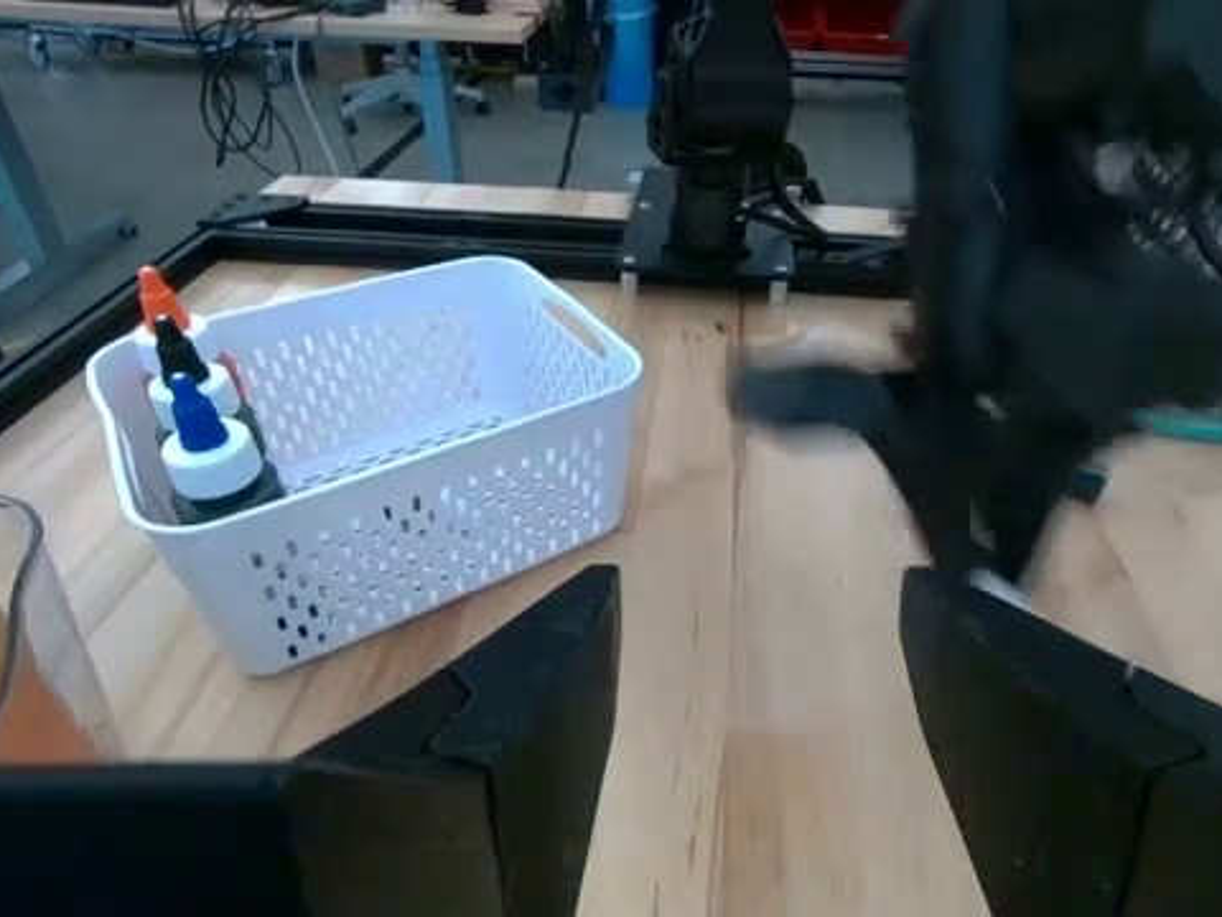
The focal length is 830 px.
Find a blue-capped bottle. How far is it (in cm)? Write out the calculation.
Location: (222, 475)
Opposite edges: (193, 380), (232, 512)
Span in pixels = √((232 − 193)² + (512 − 380)²) = 138 px
Actual span ≈ 4.4 cm
Distance = focal length × actual span ÷ span in pixels = 830 × 4.4 ÷ 138 = 26.5 cm
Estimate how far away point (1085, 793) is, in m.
0.066
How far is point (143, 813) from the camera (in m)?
0.034
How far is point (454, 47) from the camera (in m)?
1.987
